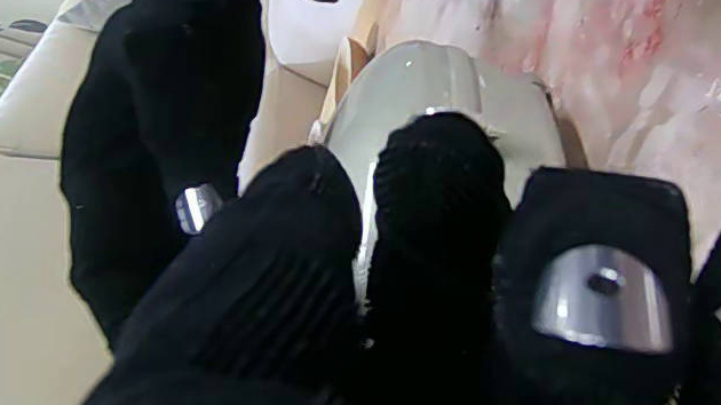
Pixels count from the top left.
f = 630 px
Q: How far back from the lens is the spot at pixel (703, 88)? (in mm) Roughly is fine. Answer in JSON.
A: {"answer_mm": 213}
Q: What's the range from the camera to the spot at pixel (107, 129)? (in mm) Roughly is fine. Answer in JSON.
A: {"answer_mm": 212}
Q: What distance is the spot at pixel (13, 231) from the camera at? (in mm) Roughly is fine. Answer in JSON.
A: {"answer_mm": 606}
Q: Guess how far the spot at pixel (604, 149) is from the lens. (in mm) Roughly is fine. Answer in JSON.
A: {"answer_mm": 260}
